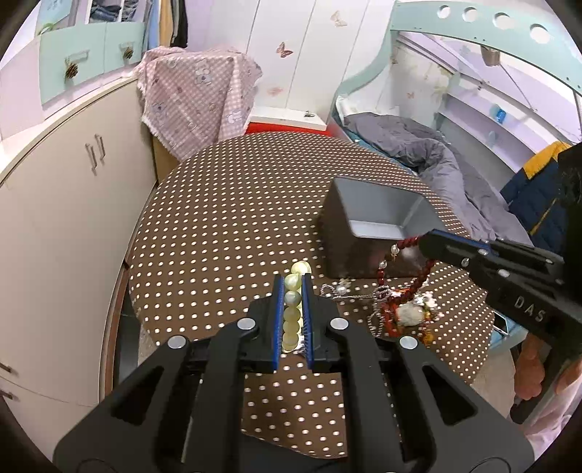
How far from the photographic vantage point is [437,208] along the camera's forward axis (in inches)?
15.81

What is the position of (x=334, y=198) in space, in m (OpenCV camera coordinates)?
(0.044, -0.028, 0.234)

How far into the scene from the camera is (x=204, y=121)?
37.15 inches

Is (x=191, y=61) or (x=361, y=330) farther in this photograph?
(x=191, y=61)

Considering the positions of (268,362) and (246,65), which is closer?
(268,362)

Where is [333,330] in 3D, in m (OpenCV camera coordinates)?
(0.015, 0.038, 0.073)

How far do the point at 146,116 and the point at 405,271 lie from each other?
1.167m

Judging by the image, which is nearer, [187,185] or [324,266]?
[324,266]

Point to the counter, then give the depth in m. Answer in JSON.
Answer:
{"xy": [226, 218], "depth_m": 0.259}

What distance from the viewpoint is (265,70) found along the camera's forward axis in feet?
4.596

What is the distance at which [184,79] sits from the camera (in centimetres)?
78.8

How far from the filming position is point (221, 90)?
2.818 feet

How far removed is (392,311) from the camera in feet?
0.677

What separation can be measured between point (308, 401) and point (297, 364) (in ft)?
0.115

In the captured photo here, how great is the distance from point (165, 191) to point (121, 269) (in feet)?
2.730

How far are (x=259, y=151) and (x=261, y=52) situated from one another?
1.464m

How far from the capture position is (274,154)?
39.2 centimetres

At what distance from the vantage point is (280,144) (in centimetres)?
42.6
